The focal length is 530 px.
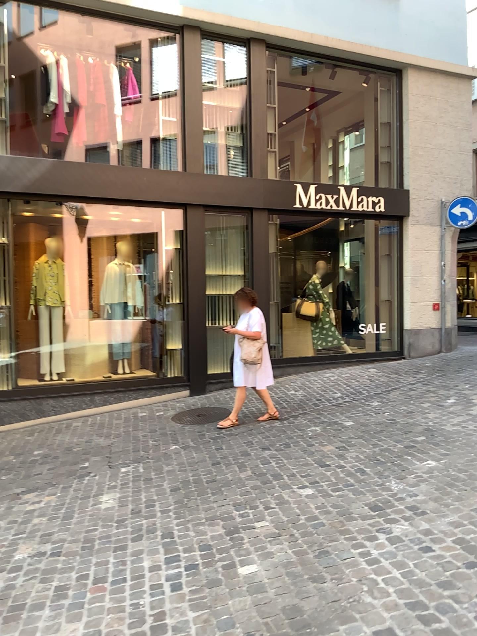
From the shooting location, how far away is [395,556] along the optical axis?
9.08ft

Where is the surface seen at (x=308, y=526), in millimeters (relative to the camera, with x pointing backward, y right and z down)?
(-3260, 422, 1296)

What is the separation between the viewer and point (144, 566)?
2.98 metres

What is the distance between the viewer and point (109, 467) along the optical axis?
16.1 ft

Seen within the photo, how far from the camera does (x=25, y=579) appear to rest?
119 inches

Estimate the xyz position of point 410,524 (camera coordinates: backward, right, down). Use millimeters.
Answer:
(-3105, 1000, 1220)

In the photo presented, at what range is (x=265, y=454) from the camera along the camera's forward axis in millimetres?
4754

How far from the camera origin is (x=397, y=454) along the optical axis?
434 cm

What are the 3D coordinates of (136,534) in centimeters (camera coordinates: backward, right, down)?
(-343, -67, 141)

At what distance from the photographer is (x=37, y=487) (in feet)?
15.0

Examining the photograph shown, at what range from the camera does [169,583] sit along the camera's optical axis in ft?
9.06

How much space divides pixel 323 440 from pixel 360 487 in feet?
4.03

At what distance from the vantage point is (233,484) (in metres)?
4.14

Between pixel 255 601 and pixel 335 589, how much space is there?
1.27ft
